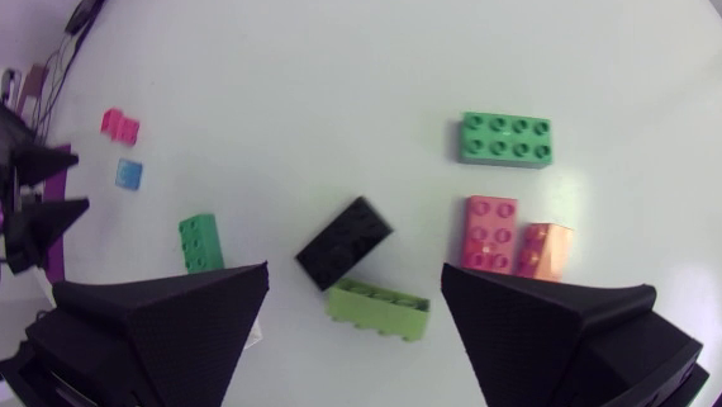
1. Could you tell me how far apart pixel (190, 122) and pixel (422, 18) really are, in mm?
242 millimeters.
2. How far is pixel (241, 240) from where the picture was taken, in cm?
22.5 centimeters.
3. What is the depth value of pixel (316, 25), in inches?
8.8 inches.
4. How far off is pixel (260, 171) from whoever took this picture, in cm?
22.5 centimeters.
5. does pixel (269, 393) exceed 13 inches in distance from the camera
No.
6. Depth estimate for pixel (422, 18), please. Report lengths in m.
0.201 meters.
